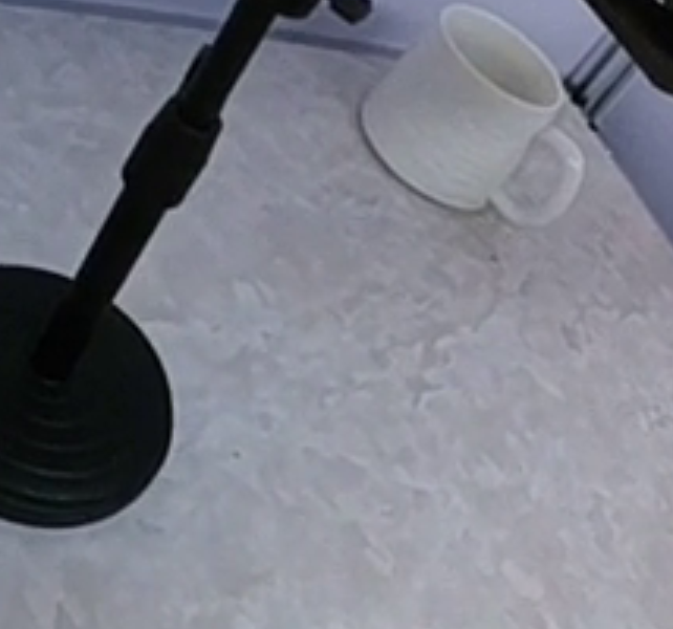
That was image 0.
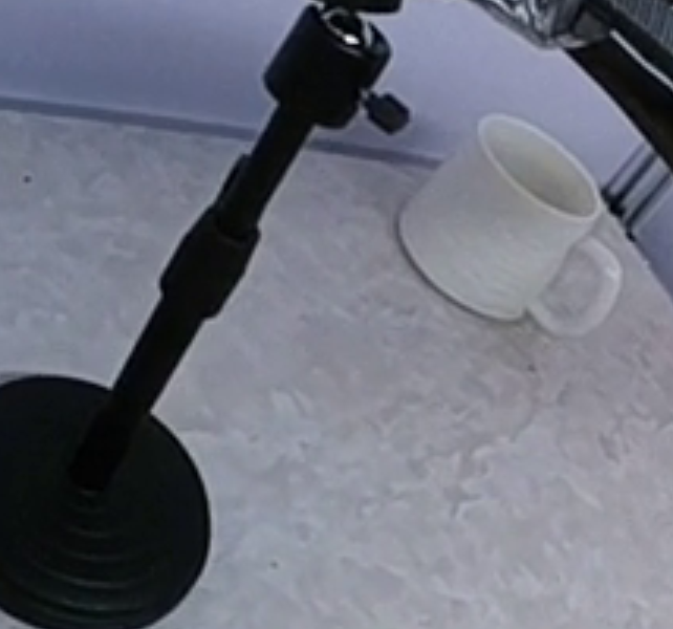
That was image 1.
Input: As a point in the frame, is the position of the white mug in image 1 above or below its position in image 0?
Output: Below.
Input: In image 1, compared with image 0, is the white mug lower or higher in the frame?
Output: Lower.
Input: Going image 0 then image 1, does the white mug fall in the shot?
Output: Yes.
